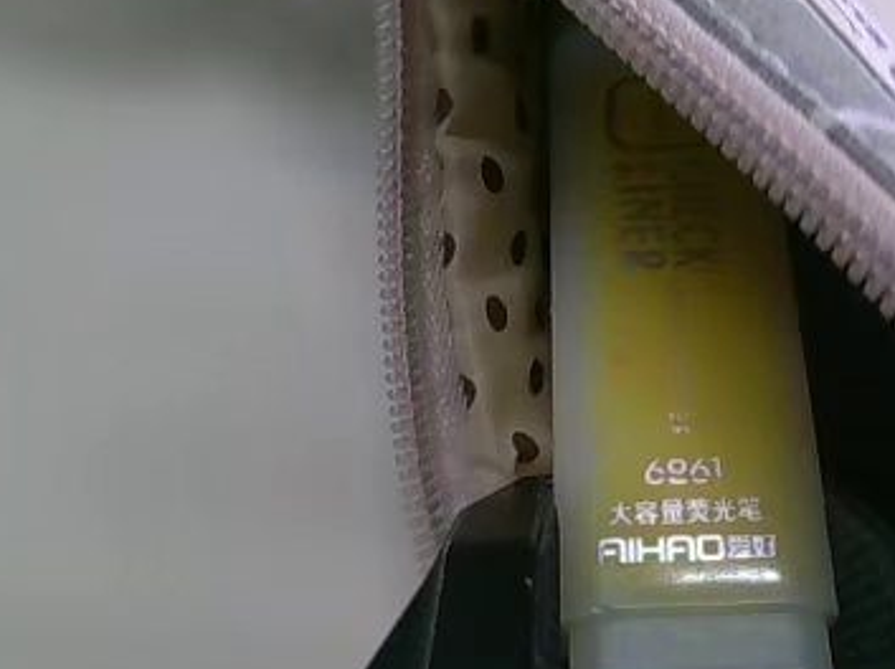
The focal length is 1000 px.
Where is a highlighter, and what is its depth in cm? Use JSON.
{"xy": [675, 419], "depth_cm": 8.8}
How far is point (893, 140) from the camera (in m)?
0.072
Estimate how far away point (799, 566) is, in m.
0.081
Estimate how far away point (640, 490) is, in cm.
8.5
